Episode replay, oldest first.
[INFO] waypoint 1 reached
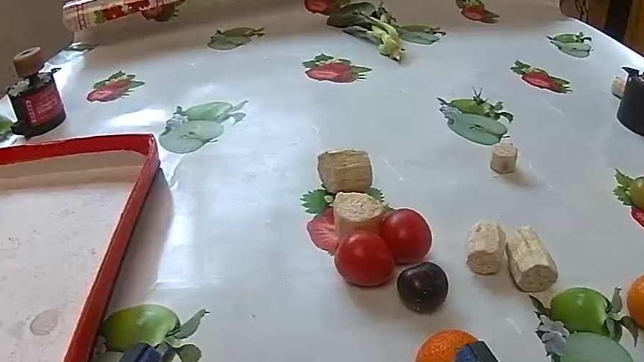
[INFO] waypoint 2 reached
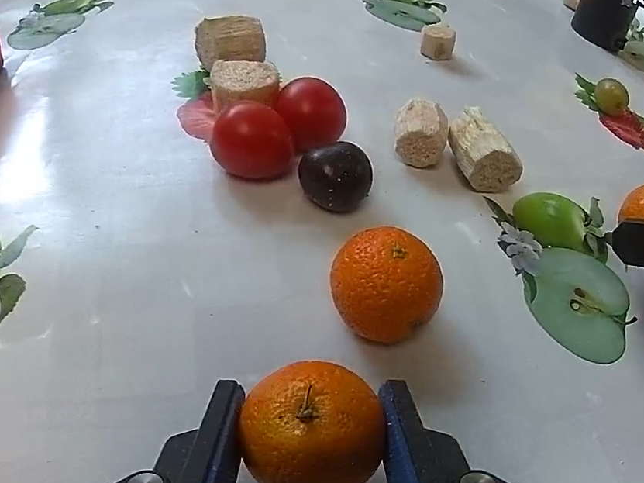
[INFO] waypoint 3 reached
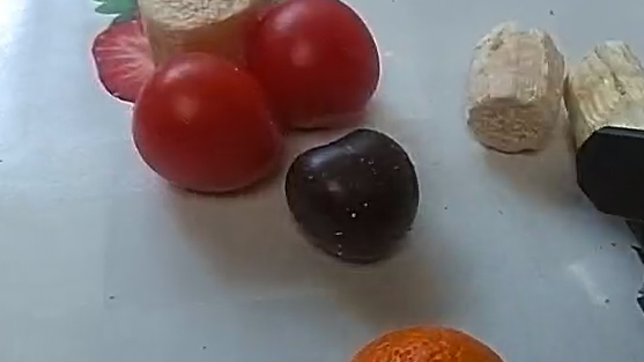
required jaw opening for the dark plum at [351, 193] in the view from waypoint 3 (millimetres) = 28
